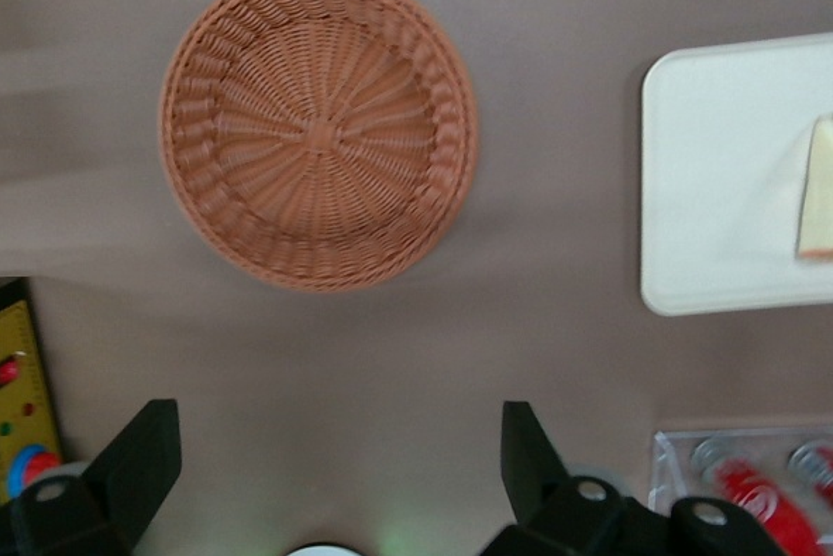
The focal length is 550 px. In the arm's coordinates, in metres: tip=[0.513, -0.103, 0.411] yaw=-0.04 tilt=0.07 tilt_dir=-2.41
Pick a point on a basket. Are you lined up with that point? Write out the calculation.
Basket: pixel (319, 127)
Spot straight below the gripper: (392, 199)
Gap right in the picture ~ -0.072 m
Gap up in the picture ~ 0.072 m
Picture right, in the arm's axes = (cos(yaw), sin(yaw)) = (cos(-0.04), sin(-0.04)) = (0.999, -0.040)
Picture up, in the arm's axes = (-sin(yaw), cos(yaw)) = (0.040, 0.999)
Move = gap right * picture right + gap up * picture up = -0.072 * (0.999, -0.040) + 0.072 * (0.040, 0.999) = (-0.069, 0.075) m
New position = tip + move = (0.513, -0.103) + (-0.069, 0.075) = (0.444, -0.028) m
Distance to move = sqrt((-0.069)**2 + 0.075**2) = 0.102 m
Lined up (within 0.02 m)? 0.102 >= 0.02, so no
